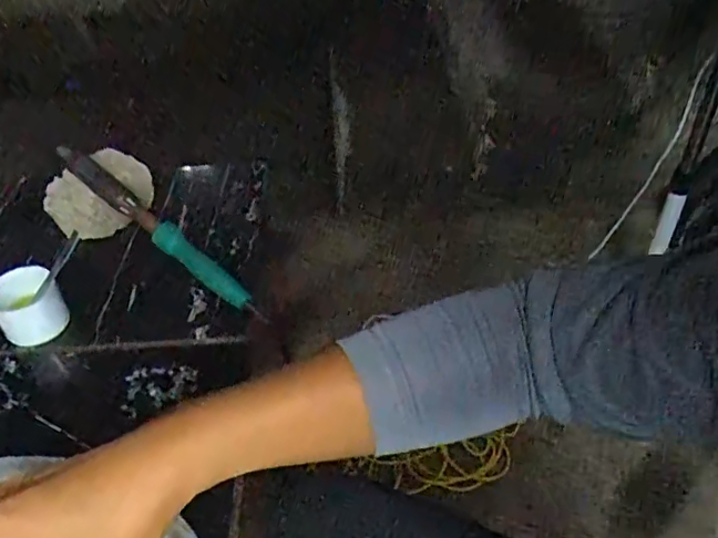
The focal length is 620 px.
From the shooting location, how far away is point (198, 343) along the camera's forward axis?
2.028 ft

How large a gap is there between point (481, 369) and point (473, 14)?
0.206 m

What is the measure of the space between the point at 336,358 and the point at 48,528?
16.4cm

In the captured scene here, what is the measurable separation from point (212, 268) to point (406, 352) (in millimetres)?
335

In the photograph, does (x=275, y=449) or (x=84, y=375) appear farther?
(x=84, y=375)

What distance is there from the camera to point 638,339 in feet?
1.088

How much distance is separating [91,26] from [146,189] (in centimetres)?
19.0

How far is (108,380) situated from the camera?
593 mm

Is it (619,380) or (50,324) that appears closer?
(619,380)

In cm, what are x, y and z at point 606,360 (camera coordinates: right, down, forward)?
(13.7, 5.1, 34.4)

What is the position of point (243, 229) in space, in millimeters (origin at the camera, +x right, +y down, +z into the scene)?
(-133, -45, 715)

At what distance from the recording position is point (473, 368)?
365 mm

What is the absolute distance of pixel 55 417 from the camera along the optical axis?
569 millimetres

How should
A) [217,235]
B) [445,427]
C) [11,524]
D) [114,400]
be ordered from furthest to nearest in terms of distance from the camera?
[217,235] > [114,400] > [445,427] > [11,524]

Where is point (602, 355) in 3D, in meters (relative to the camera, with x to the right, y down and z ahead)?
(0.135, 0.048, 0.344)

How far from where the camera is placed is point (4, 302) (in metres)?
0.608

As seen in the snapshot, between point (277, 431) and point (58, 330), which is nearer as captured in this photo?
point (277, 431)

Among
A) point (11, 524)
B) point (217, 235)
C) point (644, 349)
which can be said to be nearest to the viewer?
point (11, 524)

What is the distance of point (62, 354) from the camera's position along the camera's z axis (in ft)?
2.009

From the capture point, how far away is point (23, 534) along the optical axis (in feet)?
0.920

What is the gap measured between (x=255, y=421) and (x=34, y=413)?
0.340 m

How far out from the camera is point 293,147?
2.285ft

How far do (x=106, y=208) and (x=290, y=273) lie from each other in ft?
0.746
